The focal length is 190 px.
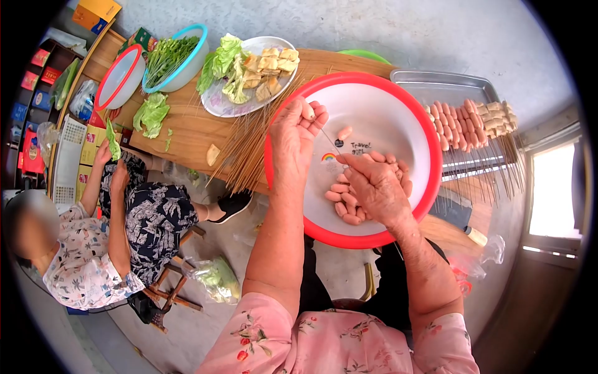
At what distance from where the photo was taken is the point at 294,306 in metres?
0.26

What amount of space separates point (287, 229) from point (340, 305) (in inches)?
13.49

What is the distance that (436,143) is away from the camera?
12.05 inches

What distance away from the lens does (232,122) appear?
544mm

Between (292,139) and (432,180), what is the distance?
0.934 feet

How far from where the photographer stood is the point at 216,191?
91.5cm

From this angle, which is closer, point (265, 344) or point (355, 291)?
point (265, 344)

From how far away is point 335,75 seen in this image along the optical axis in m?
0.37

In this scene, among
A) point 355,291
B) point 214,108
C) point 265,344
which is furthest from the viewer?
point 355,291

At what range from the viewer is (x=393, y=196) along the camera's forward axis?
21.0cm

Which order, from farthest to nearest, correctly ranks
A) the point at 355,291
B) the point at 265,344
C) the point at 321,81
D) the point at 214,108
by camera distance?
the point at 355,291 → the point at 214,108 → the point at 321,81 → the point at 265,344

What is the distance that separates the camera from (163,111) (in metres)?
0.61

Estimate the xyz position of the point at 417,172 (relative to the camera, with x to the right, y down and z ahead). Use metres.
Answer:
(0.277, -0.032, 0.370)

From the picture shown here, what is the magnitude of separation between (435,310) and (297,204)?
0.29 meters

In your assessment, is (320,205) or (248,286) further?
(320,205)

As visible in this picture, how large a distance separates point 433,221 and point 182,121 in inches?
34.30

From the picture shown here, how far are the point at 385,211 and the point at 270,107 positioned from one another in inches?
16.25

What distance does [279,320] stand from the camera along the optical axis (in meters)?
0.21

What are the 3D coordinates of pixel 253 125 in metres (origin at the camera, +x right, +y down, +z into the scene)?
(-0.118, -0.168, 0.509)

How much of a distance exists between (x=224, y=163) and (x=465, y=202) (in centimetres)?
70.2

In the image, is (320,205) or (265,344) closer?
(265,344)

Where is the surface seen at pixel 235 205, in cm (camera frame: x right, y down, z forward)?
(-25.6, 8.6, 80.2)

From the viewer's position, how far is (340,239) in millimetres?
341
